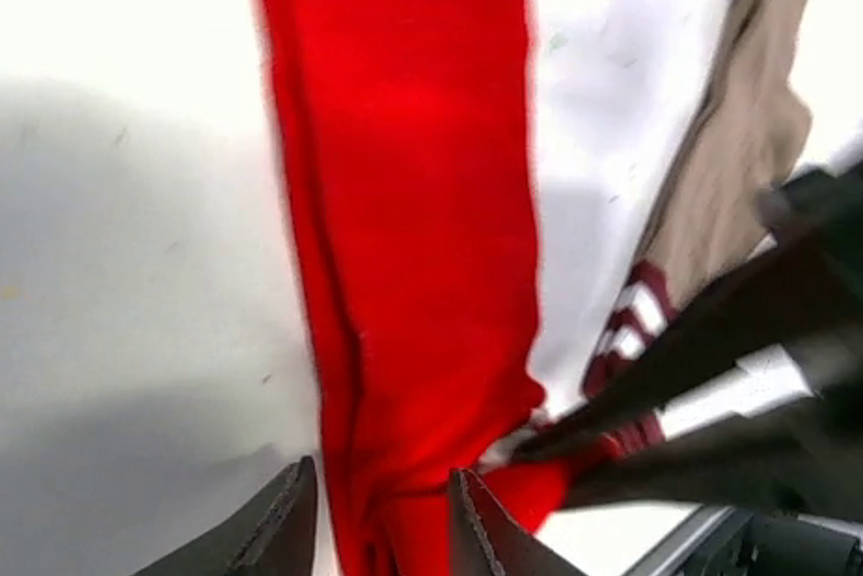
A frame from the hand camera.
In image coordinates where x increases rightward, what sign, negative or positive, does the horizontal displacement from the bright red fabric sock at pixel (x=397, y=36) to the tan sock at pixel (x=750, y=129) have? positive
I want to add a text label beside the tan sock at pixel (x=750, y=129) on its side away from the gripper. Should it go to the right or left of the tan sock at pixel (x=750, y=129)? right
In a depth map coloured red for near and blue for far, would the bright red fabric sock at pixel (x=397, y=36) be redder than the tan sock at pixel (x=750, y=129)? yes
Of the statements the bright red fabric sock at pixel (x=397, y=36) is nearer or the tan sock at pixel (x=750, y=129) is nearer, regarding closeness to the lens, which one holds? the bright red fabric sock is nearer
